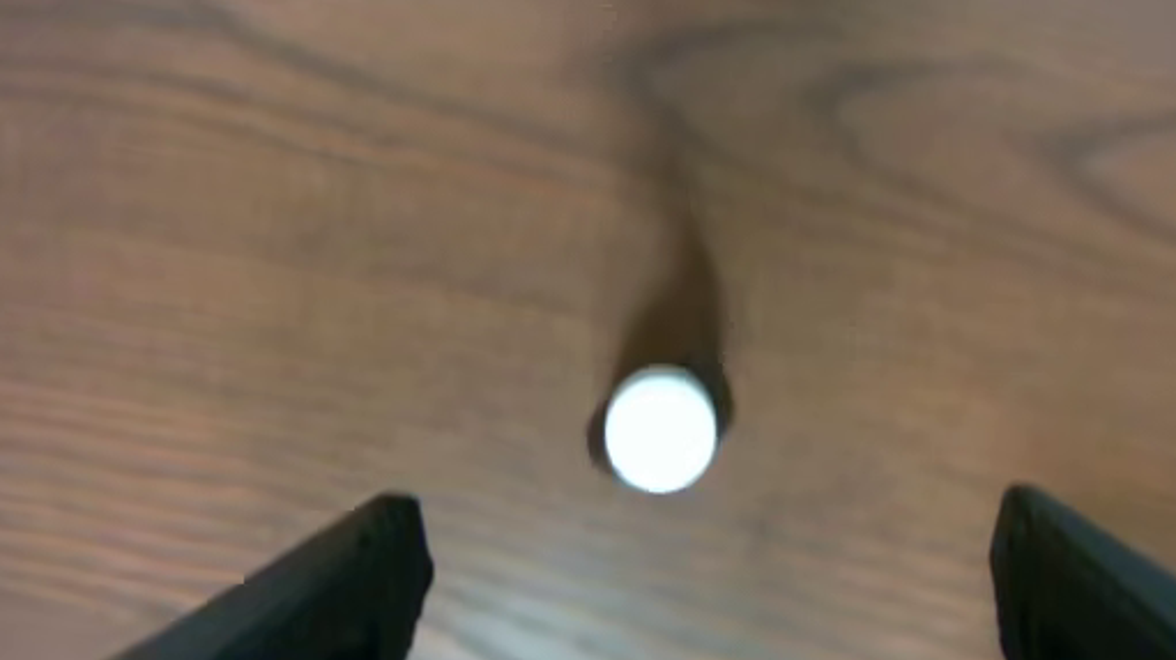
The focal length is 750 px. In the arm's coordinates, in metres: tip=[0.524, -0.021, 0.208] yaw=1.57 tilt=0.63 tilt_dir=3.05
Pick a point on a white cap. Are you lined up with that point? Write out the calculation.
White cap: pixel (663, 412)
Going straight down, the gripper lands at: (662, 459)
Offset right in the image ~ 0.000 m
Offset up in the image ~ 0.012 m
Image right, in the arm's axes = (cos(yaw), sin(yaw)) = (cos(1.57), sin(1.57)) = (0.001, 1.000)
Image up, in the arm's axes = (-sin(yaw), cos(yaw)) = (-1.000, 0.001)
Move = offset right * image right + offset up * image up = 0.000 * (0.001, 1.000) + 0.012 * (-1.000, 0.001) = (-0.012, 0.000) m
Goal = tip + move = (0.524, -0.021) + (-0.012, 0.000) = (0.512, -0.021) m
Length of the move = sqrt((-0.012)**2 + 0.000**2) = 0.012 m
Lined up (within 0.02 m)? 0.012 < 0.02, so yes
